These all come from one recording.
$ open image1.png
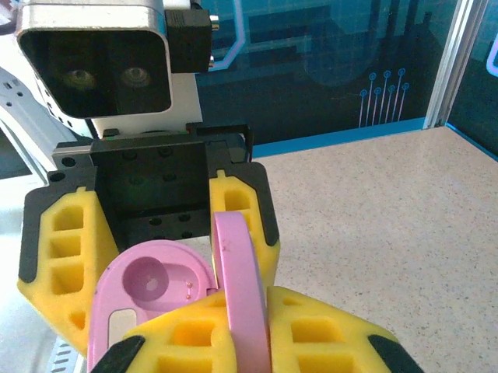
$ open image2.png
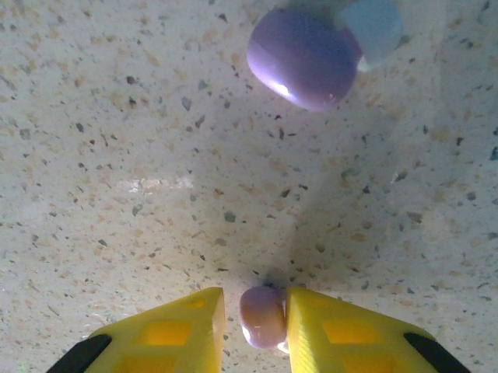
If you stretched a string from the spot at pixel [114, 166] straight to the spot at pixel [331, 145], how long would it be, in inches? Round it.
2 inches
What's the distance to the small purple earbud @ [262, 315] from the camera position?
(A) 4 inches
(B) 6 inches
(A)
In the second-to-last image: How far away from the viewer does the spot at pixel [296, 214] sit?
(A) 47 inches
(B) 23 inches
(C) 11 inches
(B)
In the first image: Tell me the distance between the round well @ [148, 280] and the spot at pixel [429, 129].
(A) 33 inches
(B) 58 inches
(A)
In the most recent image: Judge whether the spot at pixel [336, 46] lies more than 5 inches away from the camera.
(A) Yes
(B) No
(B)
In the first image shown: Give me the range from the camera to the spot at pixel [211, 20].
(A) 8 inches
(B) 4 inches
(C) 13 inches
(B)
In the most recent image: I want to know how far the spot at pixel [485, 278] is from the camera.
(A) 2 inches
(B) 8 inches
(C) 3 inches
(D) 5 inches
(C)
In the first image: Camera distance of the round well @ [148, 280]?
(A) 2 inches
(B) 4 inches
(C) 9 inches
(B)
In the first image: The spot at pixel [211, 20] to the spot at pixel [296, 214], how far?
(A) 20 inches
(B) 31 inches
(A)
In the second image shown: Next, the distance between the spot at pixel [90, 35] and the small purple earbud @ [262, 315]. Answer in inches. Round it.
3 inches
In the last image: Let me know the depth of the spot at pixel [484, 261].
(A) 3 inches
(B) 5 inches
(A)
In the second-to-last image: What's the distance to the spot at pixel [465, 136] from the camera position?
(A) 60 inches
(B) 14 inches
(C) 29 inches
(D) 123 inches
(C)
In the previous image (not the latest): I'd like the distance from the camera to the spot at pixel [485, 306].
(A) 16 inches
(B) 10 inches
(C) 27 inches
(A)
